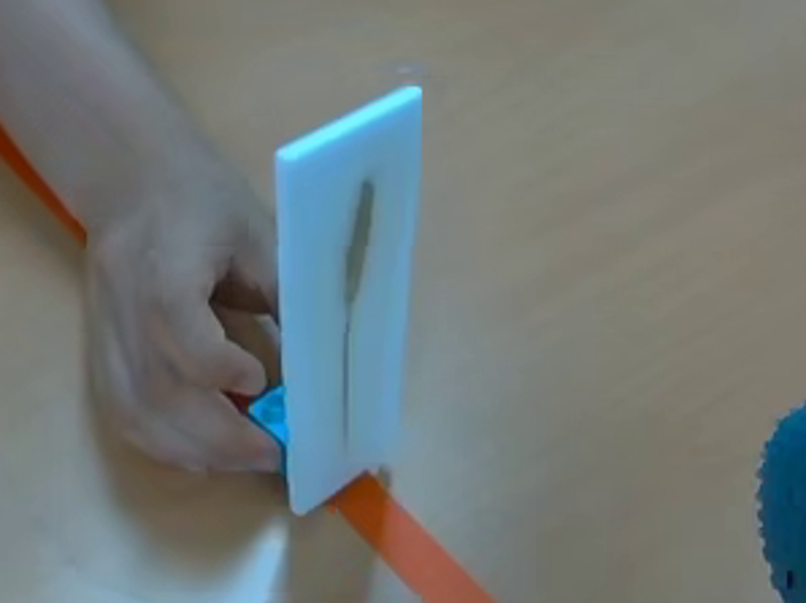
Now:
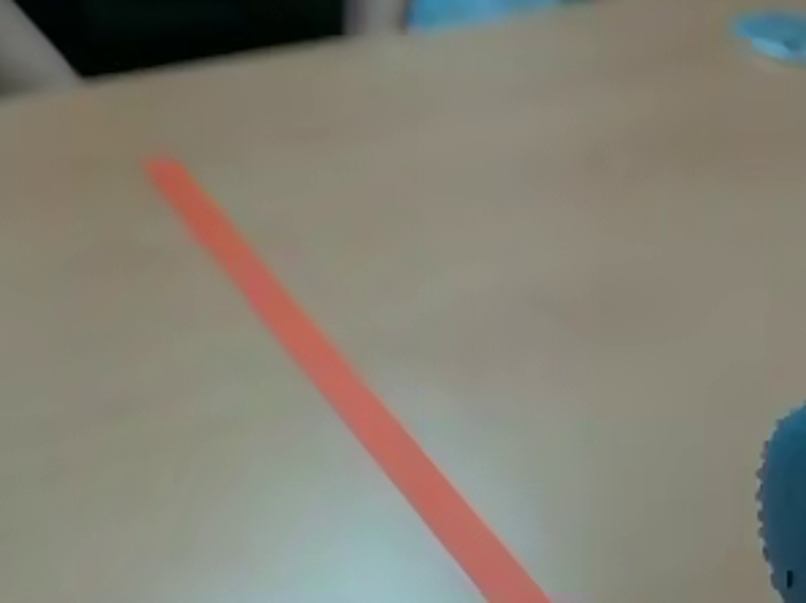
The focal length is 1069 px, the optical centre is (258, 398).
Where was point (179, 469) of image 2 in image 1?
out of view
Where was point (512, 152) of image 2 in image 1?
out of view
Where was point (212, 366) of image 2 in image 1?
out of view
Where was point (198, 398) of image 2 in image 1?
out of view
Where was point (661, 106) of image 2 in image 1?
out of view
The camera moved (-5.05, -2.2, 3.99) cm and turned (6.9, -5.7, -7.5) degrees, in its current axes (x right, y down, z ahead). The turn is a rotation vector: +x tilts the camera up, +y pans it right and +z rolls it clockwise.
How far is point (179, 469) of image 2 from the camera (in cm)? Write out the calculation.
Same point in image 1: out of view, so can't triangulate
Depth by eye ~ 39.3 cm
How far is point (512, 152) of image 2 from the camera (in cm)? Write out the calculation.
Same point in image 1: out of view, so can't triangulate
Depth by eye ~ 57.2 cm
